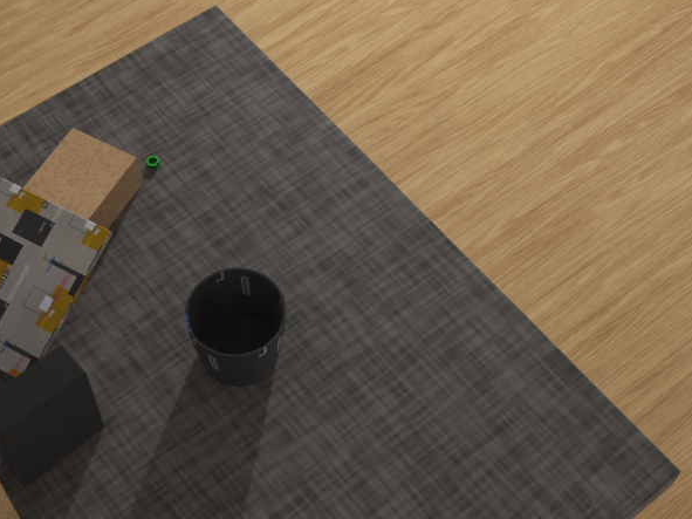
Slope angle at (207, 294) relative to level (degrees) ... 85
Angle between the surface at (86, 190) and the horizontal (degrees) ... 0
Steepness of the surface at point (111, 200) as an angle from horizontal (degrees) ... 89
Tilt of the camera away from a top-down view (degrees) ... 32
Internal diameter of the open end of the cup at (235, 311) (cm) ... 7
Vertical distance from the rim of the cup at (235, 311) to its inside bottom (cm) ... 6
